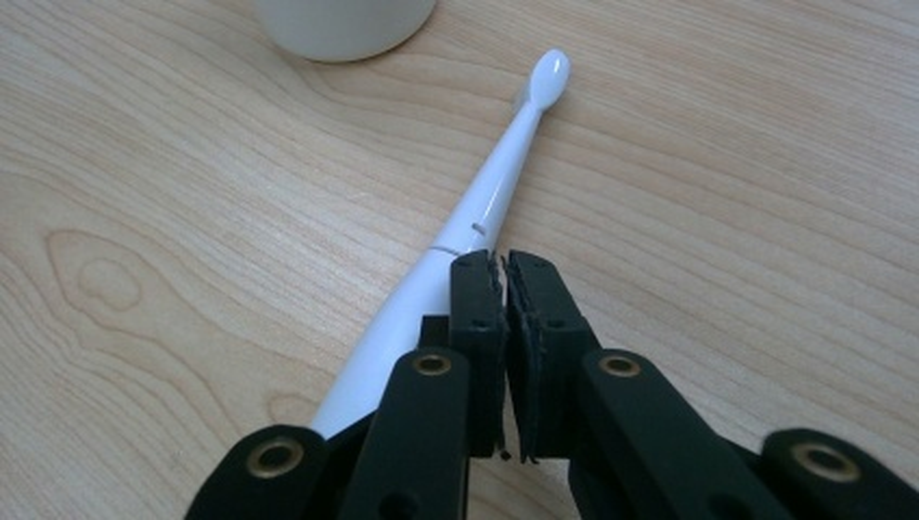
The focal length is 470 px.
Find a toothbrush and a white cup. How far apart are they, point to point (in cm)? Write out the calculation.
Toothbrush: pixel (419, 297), depth ~ 9.7 cm
White cup: pixel (326, 29), depth ~ 15.5 cm
Offset in the image plane ~ 9.1 cm
Depth offset = 15.5 - 9.7 = 5.8 cm
Total distance = sqrt(offset in the image plane**2 + depth offset**2) = sqrt(9.1**2 + 5.8**2) = 10.8 cm
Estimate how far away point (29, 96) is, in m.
0.18
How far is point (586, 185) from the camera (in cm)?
14.1
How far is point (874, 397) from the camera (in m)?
0.11
